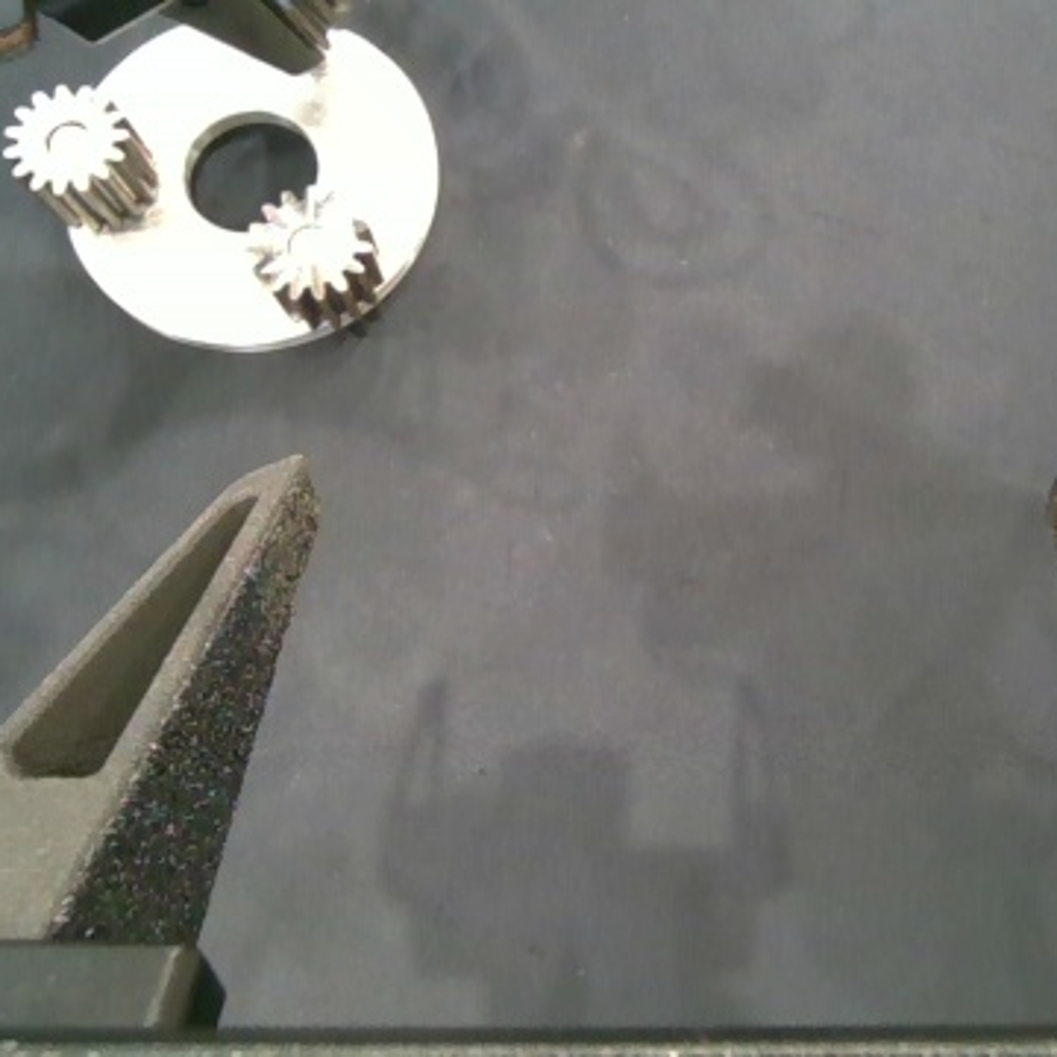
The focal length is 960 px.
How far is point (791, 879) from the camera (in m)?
0.316
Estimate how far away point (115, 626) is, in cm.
9.5
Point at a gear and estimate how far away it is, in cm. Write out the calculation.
Location: (74, 151)
Endpoints: (44, 197), (123, 118)
Apparent size = √((123 - 44)² + (197 - 118)²) = 112 px
Actual size ≈ 4.0 cm
Depth = focal length · actual size / apparent size = 960 · 4.0 / 112 = 34.3 cm
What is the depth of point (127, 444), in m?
0.340
